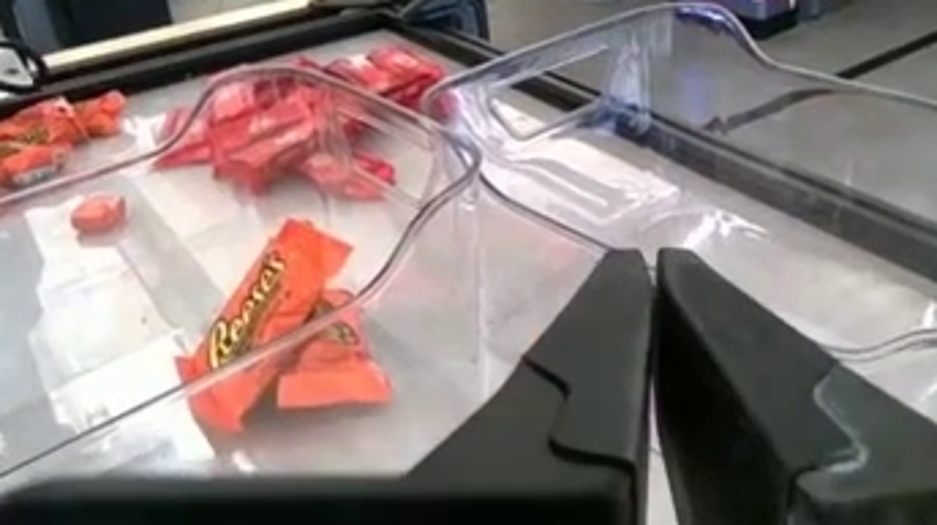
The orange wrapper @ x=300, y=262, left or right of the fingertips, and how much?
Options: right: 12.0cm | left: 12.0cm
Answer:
left: 12.0cm
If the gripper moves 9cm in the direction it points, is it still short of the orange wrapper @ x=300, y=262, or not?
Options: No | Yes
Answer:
Yes
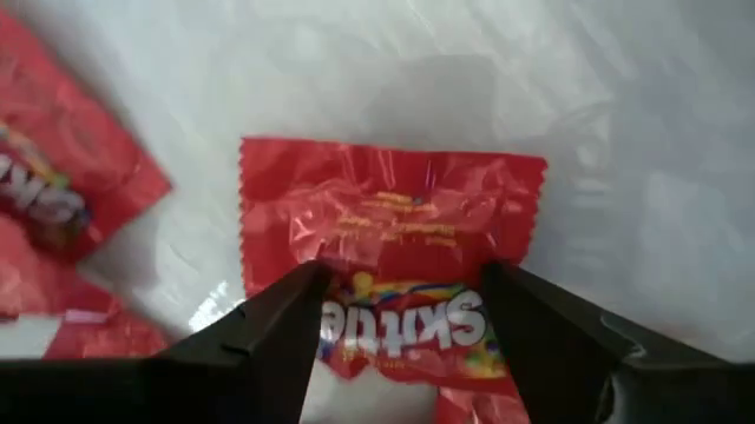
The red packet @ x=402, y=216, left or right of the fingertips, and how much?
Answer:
left: 0.4cm
